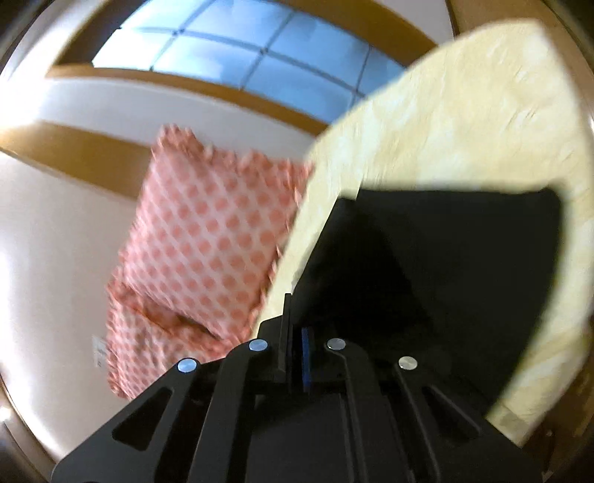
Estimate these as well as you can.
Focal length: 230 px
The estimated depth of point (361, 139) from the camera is 259 mm.
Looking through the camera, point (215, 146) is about 582 mm away.
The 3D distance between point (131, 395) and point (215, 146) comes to 861 mm.
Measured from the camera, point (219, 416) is 45 mm away.
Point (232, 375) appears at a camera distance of 62 mm.
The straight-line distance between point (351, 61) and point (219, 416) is 1535 mm.
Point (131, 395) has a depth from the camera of 495 mm.
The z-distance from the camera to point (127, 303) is 507 mm.
